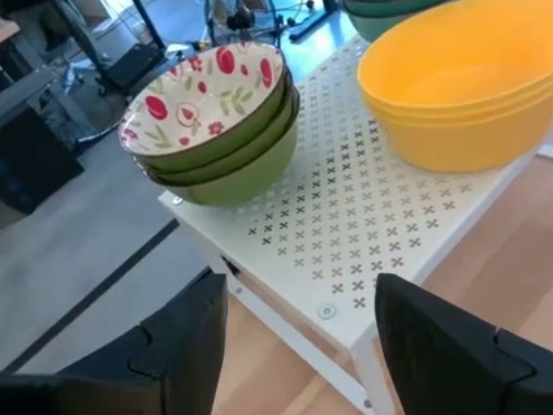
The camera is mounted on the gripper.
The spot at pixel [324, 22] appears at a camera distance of 8.6 feet.
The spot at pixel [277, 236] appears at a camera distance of 0.9 feet.
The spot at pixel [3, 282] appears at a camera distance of 6.5 feet.
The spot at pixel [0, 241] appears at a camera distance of 7.4 feet.
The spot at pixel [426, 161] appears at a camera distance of 0.9 feet.
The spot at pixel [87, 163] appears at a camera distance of 8.5 feet.
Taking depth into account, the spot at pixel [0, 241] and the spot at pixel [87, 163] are 2.2 feet apart.
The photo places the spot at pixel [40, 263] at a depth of 6.5 feet.
